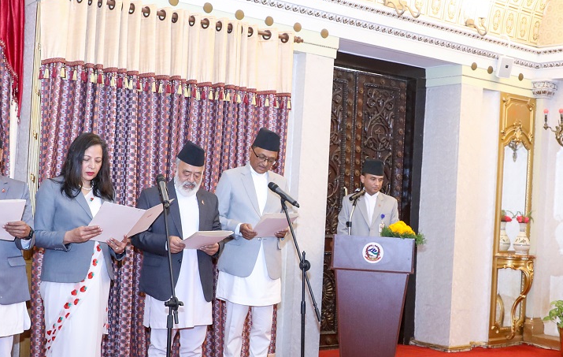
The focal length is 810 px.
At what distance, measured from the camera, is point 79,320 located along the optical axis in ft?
14.8

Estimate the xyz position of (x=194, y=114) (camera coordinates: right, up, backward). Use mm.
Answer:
(-655, 480, -6136)

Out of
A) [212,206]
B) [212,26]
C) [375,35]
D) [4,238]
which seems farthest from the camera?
[375,35]

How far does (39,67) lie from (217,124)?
55.9 inches

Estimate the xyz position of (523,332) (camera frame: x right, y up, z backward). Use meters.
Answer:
(2.62, -1.67, -8.68)

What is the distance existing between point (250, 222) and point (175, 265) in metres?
0.71

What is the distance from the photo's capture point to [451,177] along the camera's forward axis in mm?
8093

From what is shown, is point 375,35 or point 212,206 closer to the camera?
point 212,206

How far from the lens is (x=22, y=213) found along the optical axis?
4.12 metres

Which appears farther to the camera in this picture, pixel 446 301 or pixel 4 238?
pixel 446 301

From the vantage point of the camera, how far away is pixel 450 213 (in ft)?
26.6

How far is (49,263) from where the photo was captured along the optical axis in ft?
14.9

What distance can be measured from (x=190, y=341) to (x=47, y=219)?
129cm

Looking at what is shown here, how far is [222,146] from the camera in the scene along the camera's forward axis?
6.33 meters

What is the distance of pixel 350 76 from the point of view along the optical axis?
790cm

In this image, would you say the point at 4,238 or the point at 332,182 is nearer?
the point at 4,238

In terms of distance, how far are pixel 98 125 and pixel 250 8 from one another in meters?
1.67

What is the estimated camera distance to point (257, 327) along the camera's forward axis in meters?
5.67

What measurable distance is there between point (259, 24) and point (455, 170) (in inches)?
106

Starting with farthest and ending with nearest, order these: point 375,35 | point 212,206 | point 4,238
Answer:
point 375,35 → point 212,206 → point 4,238

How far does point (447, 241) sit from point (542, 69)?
2221 millimetres

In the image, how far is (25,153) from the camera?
18.3ft

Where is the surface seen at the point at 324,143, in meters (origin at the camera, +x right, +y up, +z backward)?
(0.37, 0.30, -7.03)
